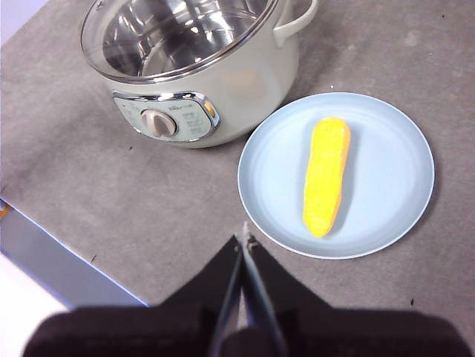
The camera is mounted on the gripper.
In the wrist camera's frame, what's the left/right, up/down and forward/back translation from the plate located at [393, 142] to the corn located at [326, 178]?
3.2 inches left, 1.5 inches down, 1.3 inches back
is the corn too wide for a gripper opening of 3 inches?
nope
